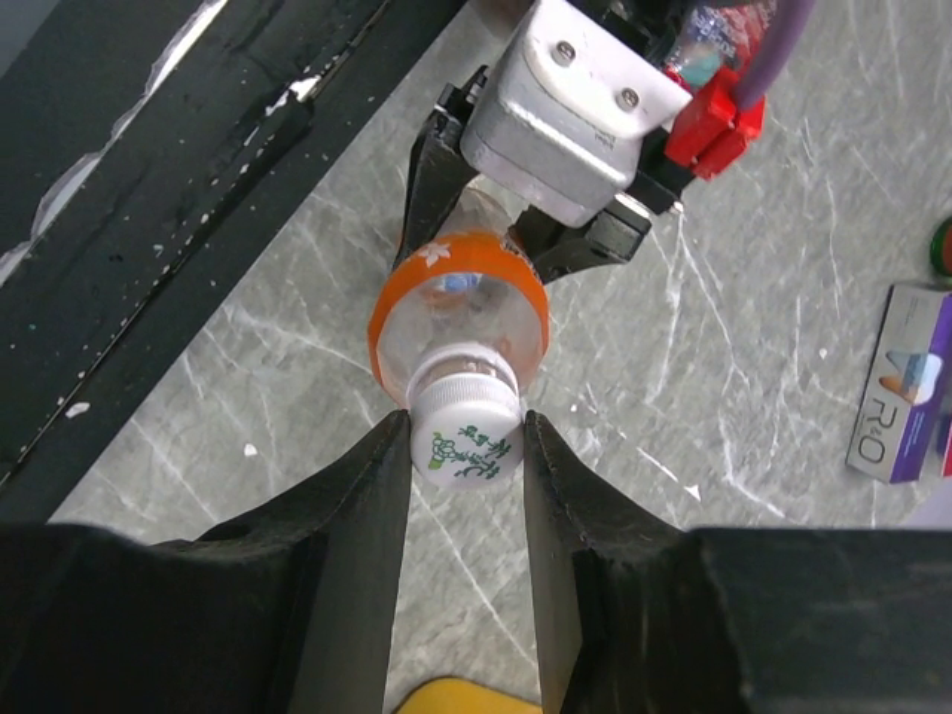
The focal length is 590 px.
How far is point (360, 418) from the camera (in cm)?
41.8
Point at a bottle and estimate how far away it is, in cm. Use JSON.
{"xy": [457, 333], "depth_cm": 16.8}
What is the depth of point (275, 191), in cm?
36.8
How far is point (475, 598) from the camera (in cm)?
49.3
